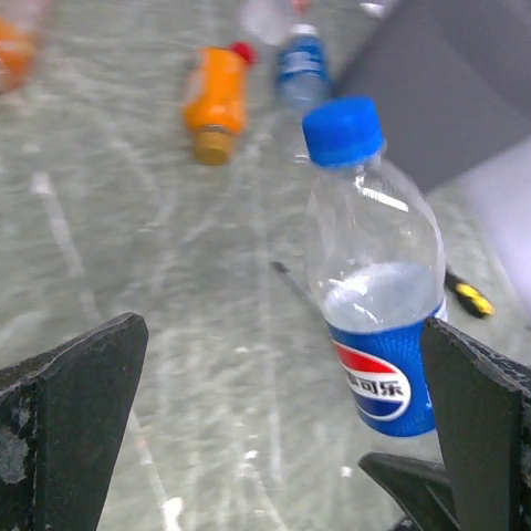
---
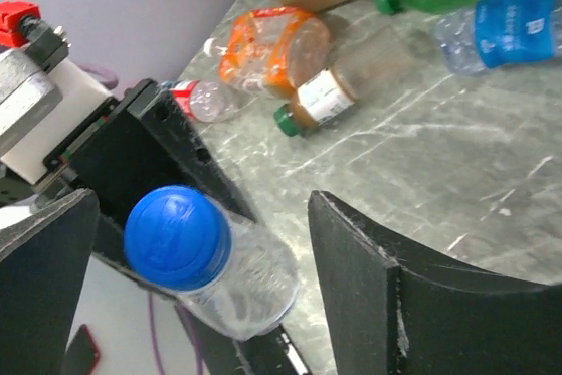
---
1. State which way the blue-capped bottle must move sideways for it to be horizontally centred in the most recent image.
left
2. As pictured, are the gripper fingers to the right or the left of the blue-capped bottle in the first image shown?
left
